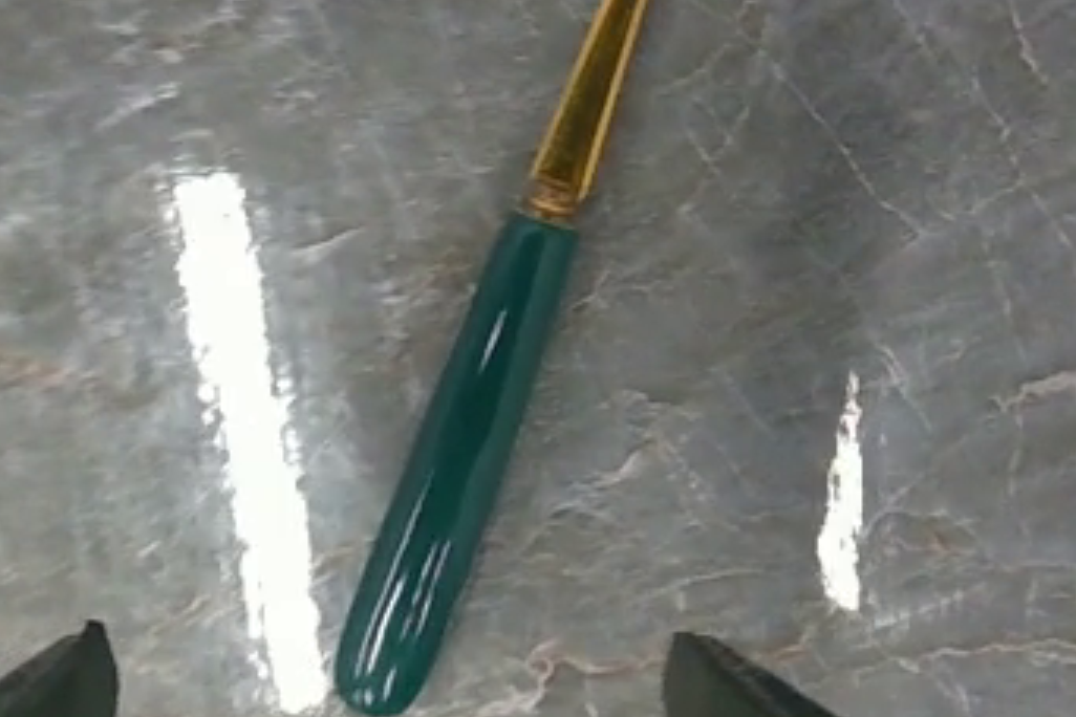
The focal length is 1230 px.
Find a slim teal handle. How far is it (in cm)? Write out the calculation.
Position in the image: (420, 564)
Endpoints: (364, 712), (547, 223)
Apparent span = sqrt((547 - 364)^2 + (712 - 223)^2) = 522 px
Physical span: about 8.3 cm
Depth = focal length * physical span / apparent span = 1230 * 8.3 / 522 = 19.6 cm
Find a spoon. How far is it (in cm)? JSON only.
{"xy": [460, 479], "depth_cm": 18.4}
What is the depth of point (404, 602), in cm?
19.3
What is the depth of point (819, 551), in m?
0.186
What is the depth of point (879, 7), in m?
0.161
